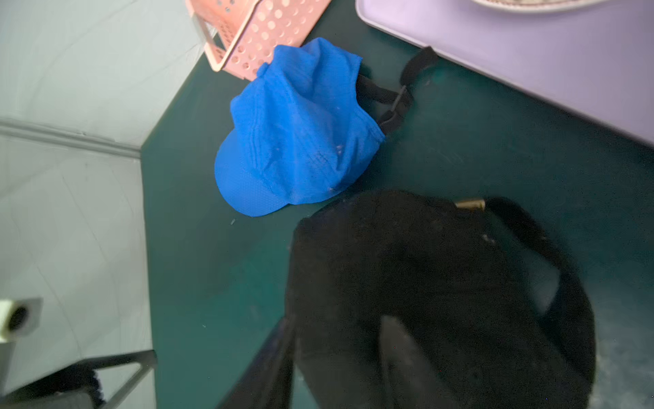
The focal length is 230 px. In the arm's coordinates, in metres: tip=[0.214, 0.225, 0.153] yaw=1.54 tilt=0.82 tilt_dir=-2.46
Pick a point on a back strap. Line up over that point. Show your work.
Back strap: at (566, 283)
Spot straight below the gripper: (427, 275)
Offset right in the picture ≈ 0.093 m
Offset up in the picture ≈ 0.004 m
Picture right, in the arm's axes = (cos(yaw), sin(yaw)) = (cos(1.54), sin(1.54)) = (0.031, 1.000)
Picture up, in the arm's axes = (-sin(yaw), cos(yaw)) = (-1.000, 0.031)
Move = offset right × picture right + offset up × picture up = 0.093 × (0.031, 1.000) + 0.004 × (-1.000, 0.031) = (-0.001, 0.093) m
Goal = tip + move = (0.214, 0.225) + (-0.001, 0.093) = (0.213, 0.318) m
Distance to move = √((-0.001)² + 0.093²) = 0.093 m
Already lined up (within 0.02 m)? 0.093 ≥ 0.02, so no
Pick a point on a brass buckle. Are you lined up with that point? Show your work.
Brass buckle: at (470, 204)
Spot straight below the gripper: (427, 275)
Offset right in the picture ≈ 0.038 m
Offset up in the picture ≈ 0.059 m
Picture right, in the arm's axes = (cos(yaw), sin(yaw)) = (cos(1.54), sin(1.54)) = (0.031, 1.000)
Picture up, in the arm's axes = (-sin(yaw), cos(yaw)) = (-1.000, 0.031)
Move = offset right × picture right + offset up × picture up = 0.038 × (0.031, 1.000) + 0.059 × (-1.000, 0.031) = (-0.058, 0.040) m
Goal = tip + move = (0.214, 0.225) + (-0.058, 0.040) = (0.156, 0.265) m
Distance to move = √((-0.058)² + 0.040²) = 0.070 m
Lined up (within 0.02 m)? 0.070 ≥ 0.02, so no
